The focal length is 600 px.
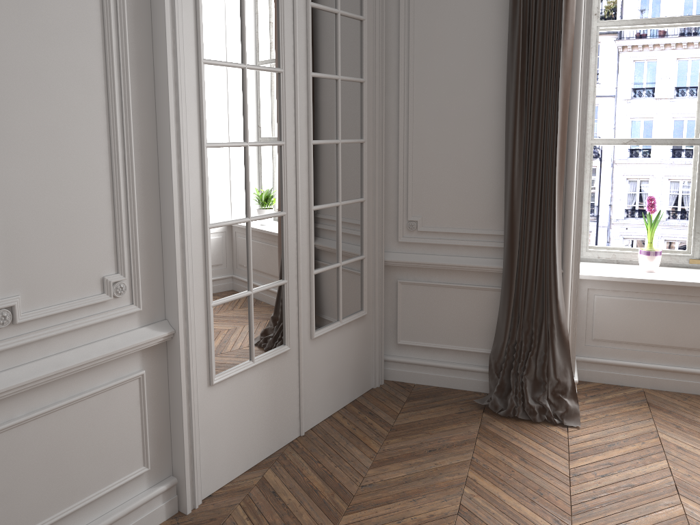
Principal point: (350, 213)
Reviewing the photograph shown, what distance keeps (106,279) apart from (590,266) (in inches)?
116

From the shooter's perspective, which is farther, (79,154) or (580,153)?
(580,153)

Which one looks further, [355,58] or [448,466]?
[355,58]

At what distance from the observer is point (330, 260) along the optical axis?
324cm

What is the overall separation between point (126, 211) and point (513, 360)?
230 centimetres

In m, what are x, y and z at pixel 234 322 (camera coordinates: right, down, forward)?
(-0.51, 0.48, 2.67)

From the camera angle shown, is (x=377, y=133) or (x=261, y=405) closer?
(x=261, y=405)

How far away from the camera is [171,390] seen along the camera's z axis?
8.02 ft

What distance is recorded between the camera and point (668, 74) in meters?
6.26

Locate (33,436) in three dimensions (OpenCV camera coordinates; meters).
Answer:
(-1.04, 0.73, 1.98)

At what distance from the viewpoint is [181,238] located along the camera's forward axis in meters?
2.36

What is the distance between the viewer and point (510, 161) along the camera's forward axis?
3.32m

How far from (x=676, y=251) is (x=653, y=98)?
298cm

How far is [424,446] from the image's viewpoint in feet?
9.90

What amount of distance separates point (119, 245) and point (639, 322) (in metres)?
3.02

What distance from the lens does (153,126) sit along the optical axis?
2298 millimetres

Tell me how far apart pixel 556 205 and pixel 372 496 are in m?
1.76

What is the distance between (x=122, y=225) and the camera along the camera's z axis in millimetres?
2199

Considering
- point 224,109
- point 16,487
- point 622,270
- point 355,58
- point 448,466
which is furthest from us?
point 622,270

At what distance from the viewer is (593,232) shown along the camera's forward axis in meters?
6.66

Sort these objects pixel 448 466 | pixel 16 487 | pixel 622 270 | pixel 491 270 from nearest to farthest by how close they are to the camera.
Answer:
1. pixel 16 487
2. pixel 448 466
3. pixel 491 270
4. pixel 622 270

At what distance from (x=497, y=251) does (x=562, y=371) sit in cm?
74

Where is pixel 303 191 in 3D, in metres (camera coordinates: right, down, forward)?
(-0.23, -0.11, 3.00)
